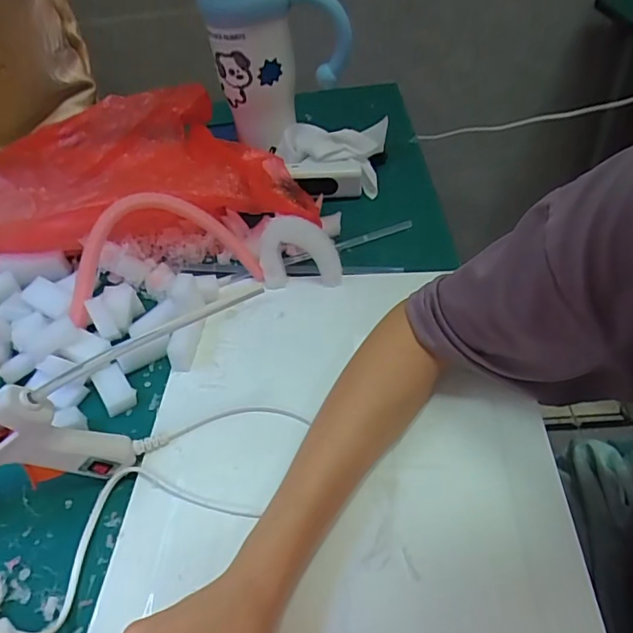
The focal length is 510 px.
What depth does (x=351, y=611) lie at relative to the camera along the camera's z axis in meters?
0.30

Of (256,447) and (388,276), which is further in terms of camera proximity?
(388,276)

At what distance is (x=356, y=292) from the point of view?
49.7 centimetres

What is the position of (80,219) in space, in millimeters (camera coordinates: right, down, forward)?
(-236, -97, 510)

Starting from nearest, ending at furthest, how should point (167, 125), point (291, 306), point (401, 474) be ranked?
point (401, 474)
point (291, 306)
point (167, 125)

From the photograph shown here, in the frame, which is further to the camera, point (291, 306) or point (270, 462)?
point (291, 306)

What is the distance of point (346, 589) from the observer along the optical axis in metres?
0.31

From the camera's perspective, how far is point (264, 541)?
29.2 centimetres

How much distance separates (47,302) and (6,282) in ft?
0.25

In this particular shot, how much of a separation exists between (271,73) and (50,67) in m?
0.38

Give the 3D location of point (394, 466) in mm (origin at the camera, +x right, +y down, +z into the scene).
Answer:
(55, 106, 360)

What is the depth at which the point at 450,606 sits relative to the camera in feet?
0.98

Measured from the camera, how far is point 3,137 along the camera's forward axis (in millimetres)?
855

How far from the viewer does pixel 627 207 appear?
249 millimetres

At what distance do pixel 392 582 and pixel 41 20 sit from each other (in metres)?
0.79

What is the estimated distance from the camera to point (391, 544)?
32.5 centimetres

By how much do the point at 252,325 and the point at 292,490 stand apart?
0.19 metres

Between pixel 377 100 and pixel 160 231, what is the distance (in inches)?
16.59

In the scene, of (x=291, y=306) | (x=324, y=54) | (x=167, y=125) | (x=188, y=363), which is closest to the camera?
(x=188, y=363)

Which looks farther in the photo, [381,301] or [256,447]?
[381,301]

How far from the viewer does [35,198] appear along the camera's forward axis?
22.94 inches

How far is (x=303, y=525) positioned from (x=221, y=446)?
0.353 feet

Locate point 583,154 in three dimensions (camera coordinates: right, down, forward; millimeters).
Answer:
(637, -388, 1214)
